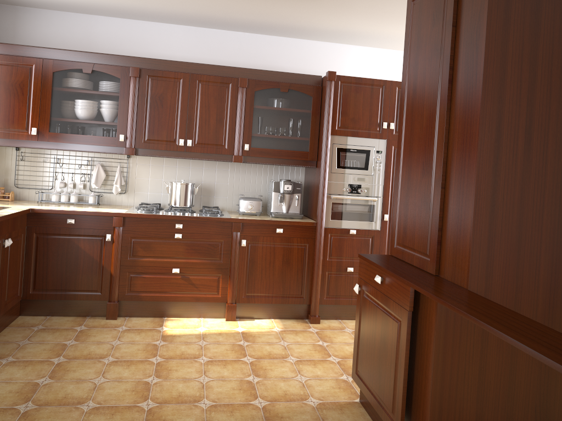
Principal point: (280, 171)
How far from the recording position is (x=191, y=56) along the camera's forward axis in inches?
171

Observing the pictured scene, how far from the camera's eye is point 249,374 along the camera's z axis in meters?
2.86

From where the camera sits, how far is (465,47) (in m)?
2.05

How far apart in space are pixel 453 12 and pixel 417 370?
1.54m

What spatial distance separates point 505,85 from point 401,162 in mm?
751

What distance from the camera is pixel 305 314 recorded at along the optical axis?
3.99m

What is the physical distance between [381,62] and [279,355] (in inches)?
113

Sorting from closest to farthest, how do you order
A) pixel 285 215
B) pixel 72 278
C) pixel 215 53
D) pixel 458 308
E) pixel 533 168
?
1. pixel 458 308
2. pixel 533 168
3. pixel 72 278
4. pixel 285 215
5. pixel 215 53

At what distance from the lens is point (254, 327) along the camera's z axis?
370 cm

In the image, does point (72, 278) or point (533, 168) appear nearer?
point (533, 168)

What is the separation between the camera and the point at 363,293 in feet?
8.29

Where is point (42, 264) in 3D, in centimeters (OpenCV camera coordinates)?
(-177, 69, 361)

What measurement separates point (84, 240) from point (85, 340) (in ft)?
2.53

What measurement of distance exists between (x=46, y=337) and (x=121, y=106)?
1743 mm

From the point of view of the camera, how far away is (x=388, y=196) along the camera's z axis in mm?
4072

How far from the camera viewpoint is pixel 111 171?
423cm

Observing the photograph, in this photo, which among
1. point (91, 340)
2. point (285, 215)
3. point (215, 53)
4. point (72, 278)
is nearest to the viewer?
point (91, 340)

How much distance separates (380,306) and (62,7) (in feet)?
11.5

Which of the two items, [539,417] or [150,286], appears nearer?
[539,417]

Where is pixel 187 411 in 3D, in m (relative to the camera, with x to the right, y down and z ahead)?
(-0.46, 1.18, 2.39)

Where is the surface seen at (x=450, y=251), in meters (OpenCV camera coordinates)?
(0.72, 0.34, 2.06)

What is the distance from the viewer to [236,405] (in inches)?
97.4
